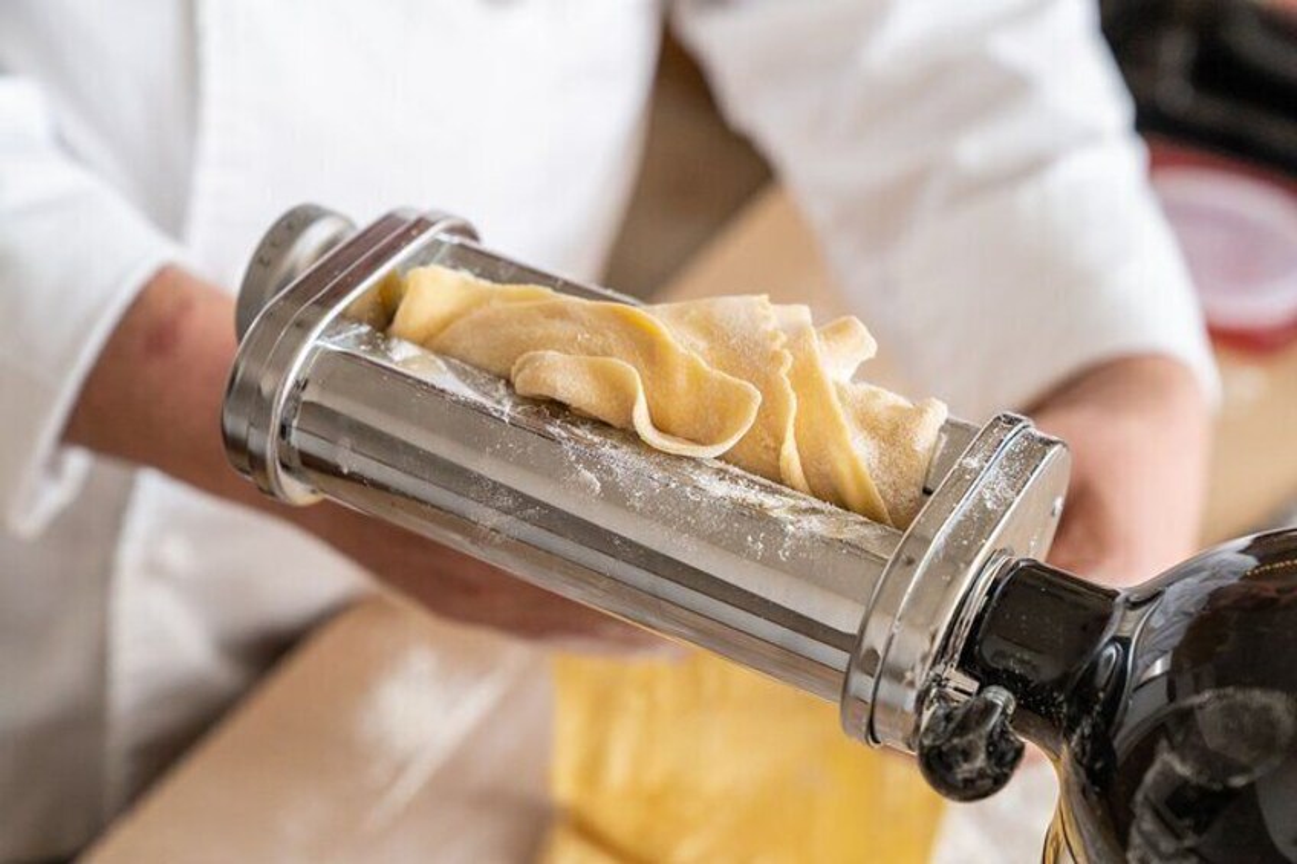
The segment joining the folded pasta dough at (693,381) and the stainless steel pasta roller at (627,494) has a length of 40 mm.
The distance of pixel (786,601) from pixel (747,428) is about 49 mm.
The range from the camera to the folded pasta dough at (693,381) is 530 mm.
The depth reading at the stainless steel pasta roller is 502 mm.
